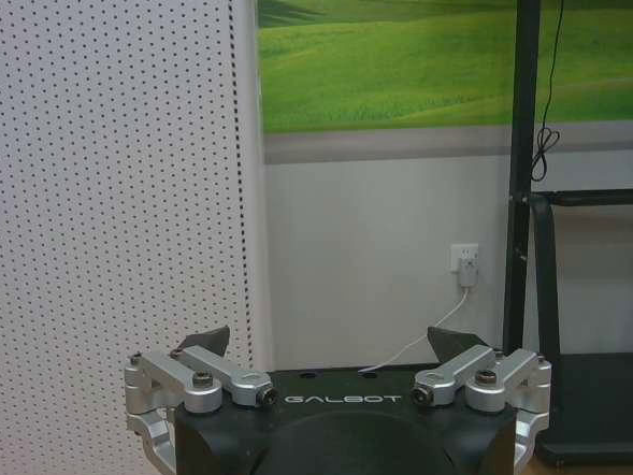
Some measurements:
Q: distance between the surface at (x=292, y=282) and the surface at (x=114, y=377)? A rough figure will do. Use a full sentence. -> As the crow flies, the surface at (x=292, y=282) to the surface at (x=114, y=377) is 0.6 m.
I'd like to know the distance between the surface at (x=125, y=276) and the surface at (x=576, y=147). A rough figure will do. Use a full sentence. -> A straight line from the surface at (x=125, y=276) to the surface at (x=576, y=147) would be 1.2 m long.
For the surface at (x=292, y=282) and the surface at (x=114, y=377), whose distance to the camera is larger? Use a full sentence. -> Ranking the surface at (x=292, y=282) and the surface at (x=114, y=377) by depth, the farther comes out as the surface at (x=292, y=282).
